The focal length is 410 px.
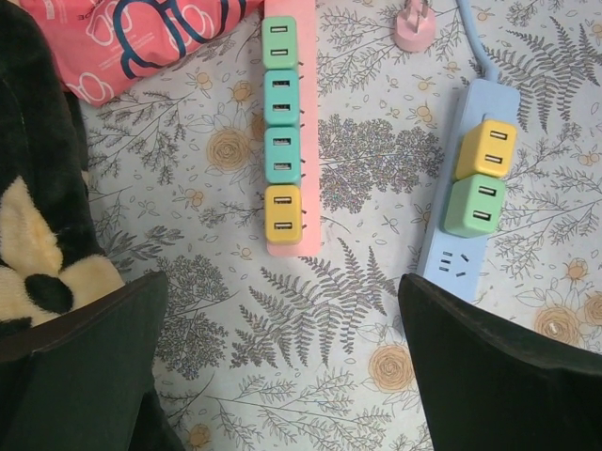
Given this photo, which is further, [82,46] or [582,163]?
[582,163]

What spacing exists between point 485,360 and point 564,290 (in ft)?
1.085

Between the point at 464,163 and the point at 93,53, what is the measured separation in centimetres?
30.1

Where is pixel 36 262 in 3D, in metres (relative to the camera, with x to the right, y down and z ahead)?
(-0.158, 0.022, 0.234)

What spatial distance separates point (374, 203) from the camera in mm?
359

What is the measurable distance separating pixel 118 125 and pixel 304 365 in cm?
27.1

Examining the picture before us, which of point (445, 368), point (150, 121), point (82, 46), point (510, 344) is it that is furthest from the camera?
point (150, 121)

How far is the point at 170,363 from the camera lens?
34.2 centimetres

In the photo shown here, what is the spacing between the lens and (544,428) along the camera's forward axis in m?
0.067

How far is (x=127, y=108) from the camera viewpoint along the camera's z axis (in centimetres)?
36.4

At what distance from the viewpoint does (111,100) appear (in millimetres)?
364

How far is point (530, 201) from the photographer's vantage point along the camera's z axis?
1.188 ft

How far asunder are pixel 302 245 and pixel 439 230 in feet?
0.367

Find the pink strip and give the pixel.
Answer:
(298, 250)

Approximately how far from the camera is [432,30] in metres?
0.355

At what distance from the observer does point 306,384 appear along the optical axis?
34.2cm

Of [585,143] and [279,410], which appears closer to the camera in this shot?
[279,410]

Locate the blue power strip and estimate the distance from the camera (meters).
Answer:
[453, 263], 0.327 meters

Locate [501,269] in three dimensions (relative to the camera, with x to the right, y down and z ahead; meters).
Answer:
(0.175, 0.038, 0.356)
